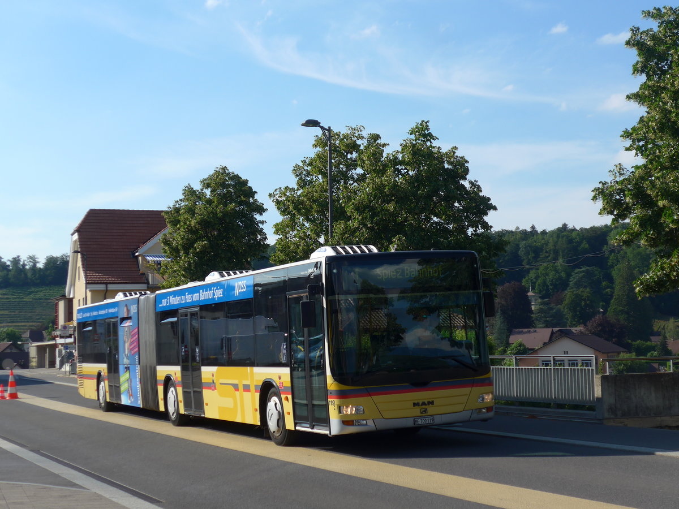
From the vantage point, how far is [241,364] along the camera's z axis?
14.7 m

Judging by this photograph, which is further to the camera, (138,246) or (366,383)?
(138,246)

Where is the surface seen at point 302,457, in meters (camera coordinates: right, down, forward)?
(-0.51, 2.82, 11.78)

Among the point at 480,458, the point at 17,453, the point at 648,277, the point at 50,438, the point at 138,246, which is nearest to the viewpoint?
the point at 480,458

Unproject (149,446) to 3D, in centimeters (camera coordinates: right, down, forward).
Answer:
(-318, 322, 1425)

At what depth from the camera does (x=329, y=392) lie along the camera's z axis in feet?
38.1

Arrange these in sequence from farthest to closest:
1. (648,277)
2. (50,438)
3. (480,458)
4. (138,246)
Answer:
1. (138,246)
2. (648,277)
3. (50,438)
4. (480,458)

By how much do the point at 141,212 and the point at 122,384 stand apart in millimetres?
49205

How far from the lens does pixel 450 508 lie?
7.87 meters

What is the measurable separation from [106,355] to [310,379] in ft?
40.7

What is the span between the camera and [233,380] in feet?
49.2

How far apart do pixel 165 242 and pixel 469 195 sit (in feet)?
51.0

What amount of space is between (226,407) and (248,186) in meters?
26.8

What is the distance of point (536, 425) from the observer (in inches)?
605

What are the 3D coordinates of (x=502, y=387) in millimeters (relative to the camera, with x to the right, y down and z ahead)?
(3731, 3046, 19438)

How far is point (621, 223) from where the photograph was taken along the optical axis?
23.4 meters

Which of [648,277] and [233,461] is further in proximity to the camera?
[648,277]

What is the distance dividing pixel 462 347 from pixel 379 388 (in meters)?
1.44

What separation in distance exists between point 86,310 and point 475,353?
53.2ft

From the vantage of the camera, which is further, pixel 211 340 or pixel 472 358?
pixel 211 340

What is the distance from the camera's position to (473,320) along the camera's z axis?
485 inches

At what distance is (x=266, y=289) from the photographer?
13938 mm

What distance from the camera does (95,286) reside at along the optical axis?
60.6 metres
